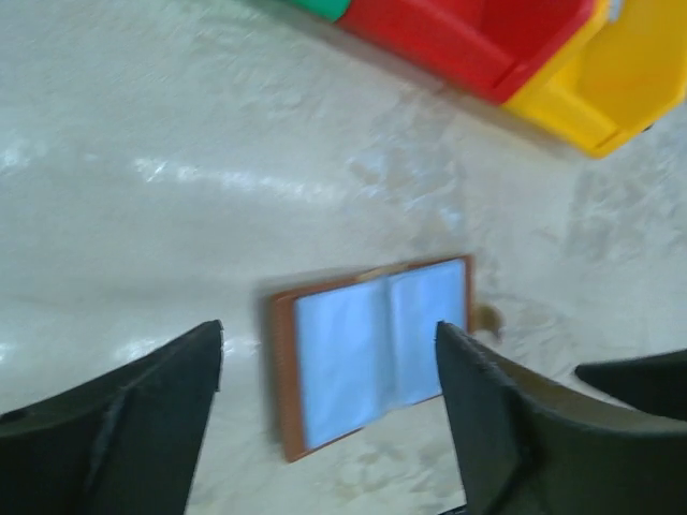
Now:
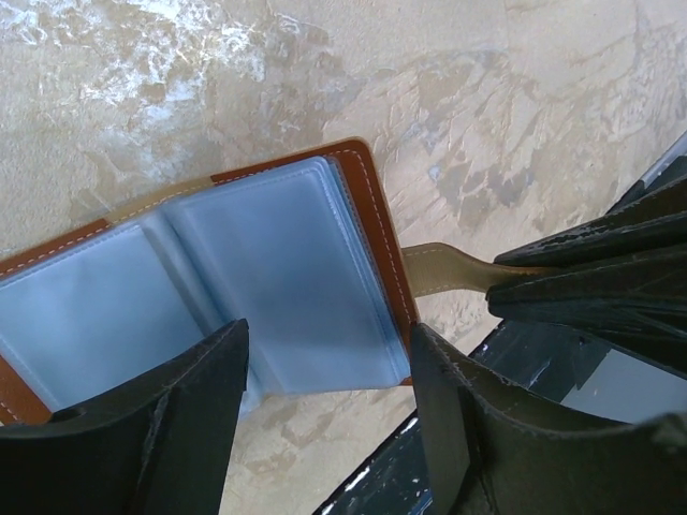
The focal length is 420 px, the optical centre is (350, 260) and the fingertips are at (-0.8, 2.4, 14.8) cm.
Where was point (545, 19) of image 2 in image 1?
[595, 313]
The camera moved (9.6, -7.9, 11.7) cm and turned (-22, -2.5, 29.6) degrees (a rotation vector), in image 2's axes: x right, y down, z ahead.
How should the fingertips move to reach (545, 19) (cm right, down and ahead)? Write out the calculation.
Same point in image 1: (595, 313)
Lens distortion: small
Without the rotation = (595, 313) rotated by (22, 2.5, -29.6) degrees = (592, 4)
Disparity in x = 592 - 545 = 47 px
Pixels from centre = 592 - 350 = 242 px
Depth = (focal length · move right - pixels from centre · move ahead) / disparity = (420 · 9.6 - 242 · 11.7) / 47 = (4032 - 2831.4) / 47 = 1200.6 / 47 = 25.5 cm
Right of the camera ≈ 12.0 cm
Down from the camera ≈ -14.9 cm
Offset = (right, down, depth) - fingertips = (12.0, -14.9, 25.5) - (-0.8, 2.4, 14.8) = (12.8, -17.3, 10.7) cm
Between the fingers? no
